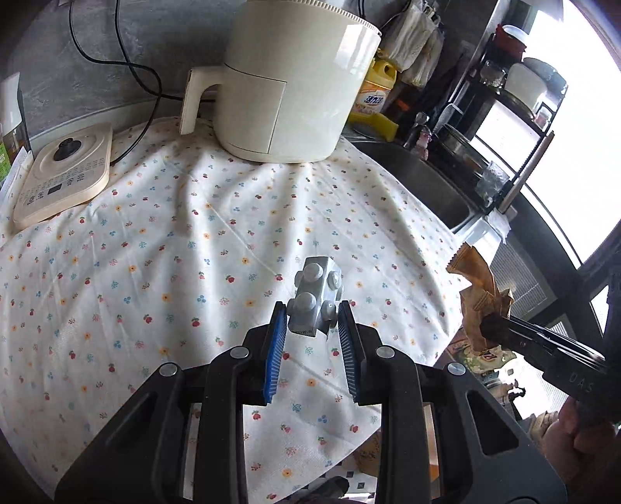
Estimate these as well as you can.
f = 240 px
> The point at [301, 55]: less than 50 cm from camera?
yes
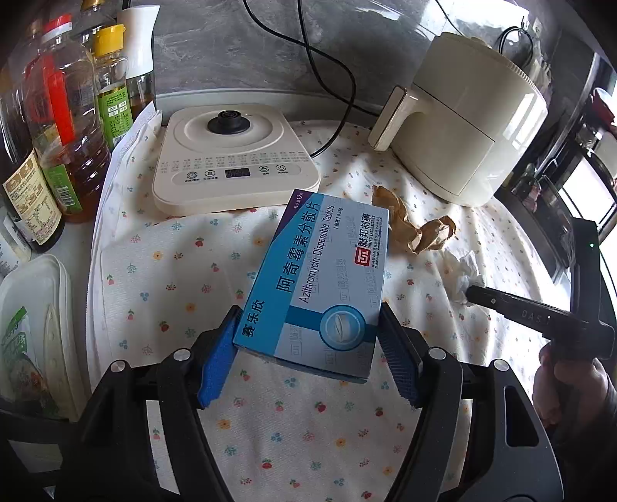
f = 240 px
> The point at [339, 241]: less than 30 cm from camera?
yes
